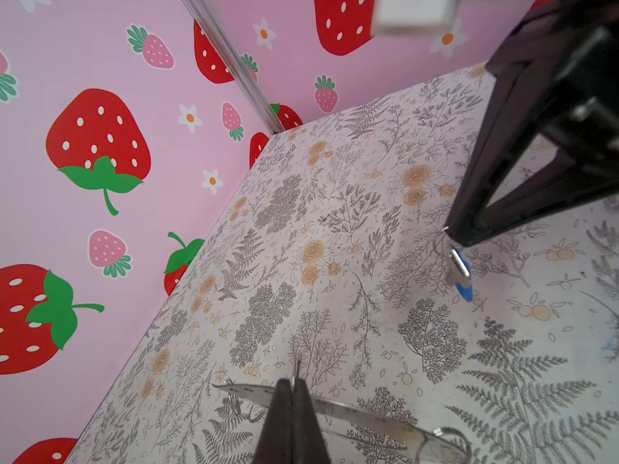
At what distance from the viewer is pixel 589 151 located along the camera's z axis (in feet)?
0.391

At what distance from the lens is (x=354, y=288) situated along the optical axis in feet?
1.078

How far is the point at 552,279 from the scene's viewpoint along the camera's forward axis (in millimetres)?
237

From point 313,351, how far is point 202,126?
1.937ft

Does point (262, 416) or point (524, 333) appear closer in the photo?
point (524, 333)

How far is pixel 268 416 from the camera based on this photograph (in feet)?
0.236

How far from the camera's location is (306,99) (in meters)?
0.726

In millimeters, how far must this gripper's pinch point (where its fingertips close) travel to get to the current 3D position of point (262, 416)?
247

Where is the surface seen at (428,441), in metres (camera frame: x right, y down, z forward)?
(0.093, 0.155, 0.205)

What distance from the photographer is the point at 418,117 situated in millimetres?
468

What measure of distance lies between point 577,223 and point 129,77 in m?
0.741

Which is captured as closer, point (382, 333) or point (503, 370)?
point (503, 370)

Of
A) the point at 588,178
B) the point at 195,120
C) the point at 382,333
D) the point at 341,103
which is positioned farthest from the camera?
the point at 341,103

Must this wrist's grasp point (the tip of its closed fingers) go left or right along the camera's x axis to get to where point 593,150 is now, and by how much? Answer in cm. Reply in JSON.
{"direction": "right", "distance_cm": 12.4}

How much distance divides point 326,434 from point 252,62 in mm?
779

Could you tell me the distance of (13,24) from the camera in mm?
403

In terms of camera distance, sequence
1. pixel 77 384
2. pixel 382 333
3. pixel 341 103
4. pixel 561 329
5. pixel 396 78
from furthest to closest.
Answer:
pixel 341 103 → pixel 396 78 → pixel 77 384 → pixel 382 333 → pixel 561 329

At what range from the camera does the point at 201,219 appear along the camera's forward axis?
64.9 cm

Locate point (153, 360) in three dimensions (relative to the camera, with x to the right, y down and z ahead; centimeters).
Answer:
(-28.6, 22.0, 44.7)

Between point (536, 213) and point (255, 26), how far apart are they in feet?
2.323

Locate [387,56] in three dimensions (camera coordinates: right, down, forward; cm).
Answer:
(15.9, -34.3, 57.3)

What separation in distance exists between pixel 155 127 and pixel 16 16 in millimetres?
237

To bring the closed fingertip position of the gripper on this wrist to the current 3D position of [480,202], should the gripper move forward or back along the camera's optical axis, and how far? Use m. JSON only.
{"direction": "forward", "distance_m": 0.047}

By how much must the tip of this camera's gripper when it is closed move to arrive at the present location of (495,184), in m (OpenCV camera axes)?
(0.096, -0.076, 0.040)

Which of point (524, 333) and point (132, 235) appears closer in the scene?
point (524, 333)

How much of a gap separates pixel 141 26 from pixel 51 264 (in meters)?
0.490

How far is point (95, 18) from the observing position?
48.8cm
